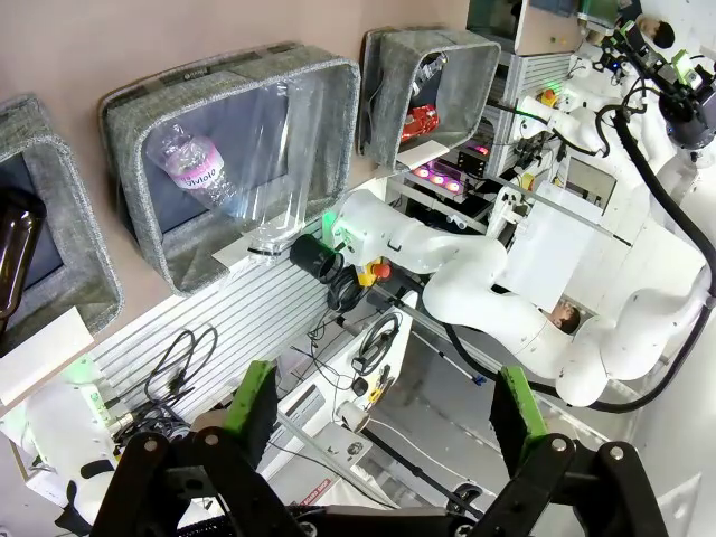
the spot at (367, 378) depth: 1.57 m
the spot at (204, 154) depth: 0.46 m
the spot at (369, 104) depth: 0.66 m
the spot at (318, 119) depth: 0.55 m
